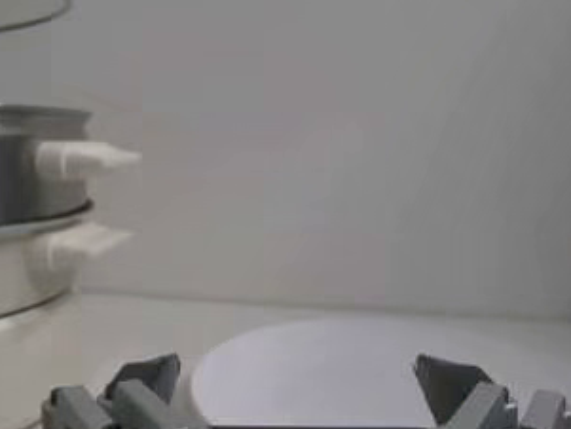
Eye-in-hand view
Along the camera's viewing axis, pixel column 205, row 259 is 77.3 cm out.
Pixel column 336, row 291 appears at a camera distance of 77.7 cm.
Of pixel column 568, row 354 and pixel column 532, row 226, the one in front from the camera's view is pixel column 568, row 354.
Pixel column 164, row 152 sits 75.4 cm from the camera.
The camera's distance to pixel column 239, row 401 comes out to 46.2 cm.
Relative to the camera, pixel column 42, row 80 sits at a depth of 74.4 cm.
The distance from pixel column 205, row 259 to pixel column 568, row 354 is 42.3 cm.
